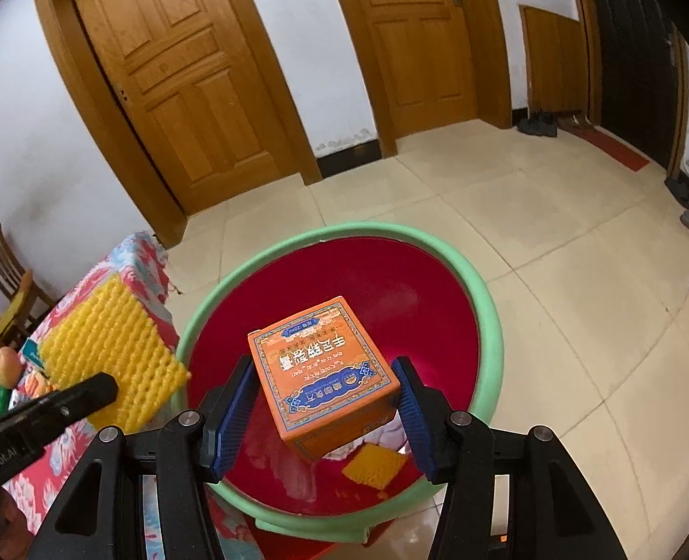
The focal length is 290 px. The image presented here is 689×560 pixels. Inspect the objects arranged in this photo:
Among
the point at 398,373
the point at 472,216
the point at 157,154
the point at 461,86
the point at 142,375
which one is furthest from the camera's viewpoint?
the point at 461,86

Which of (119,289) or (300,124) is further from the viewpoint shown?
(300,124)

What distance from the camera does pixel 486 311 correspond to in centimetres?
15.3

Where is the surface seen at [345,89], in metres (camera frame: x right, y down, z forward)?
(0.019, -0.914, 1.183)

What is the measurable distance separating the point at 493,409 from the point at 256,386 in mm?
118

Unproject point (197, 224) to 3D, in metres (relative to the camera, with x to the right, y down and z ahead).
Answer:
(-0.866, -0.332, 1.550)

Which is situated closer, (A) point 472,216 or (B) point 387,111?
(A) point 472,216

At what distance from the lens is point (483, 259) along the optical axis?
87.5 cm

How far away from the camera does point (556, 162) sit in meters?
1.157

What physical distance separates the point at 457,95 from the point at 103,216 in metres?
2.279

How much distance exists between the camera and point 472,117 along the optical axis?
1649 mm

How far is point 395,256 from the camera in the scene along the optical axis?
0.810 feet

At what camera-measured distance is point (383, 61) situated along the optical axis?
4.203ft

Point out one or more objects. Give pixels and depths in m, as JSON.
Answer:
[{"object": "basin", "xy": [474, 294], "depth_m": 0.162}, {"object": "orange carton", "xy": [322, 372], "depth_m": 0.097}]

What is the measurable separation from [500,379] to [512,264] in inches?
33.23

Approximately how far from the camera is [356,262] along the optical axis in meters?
0.275

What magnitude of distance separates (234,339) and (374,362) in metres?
0.207

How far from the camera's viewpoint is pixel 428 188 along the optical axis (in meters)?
1.208
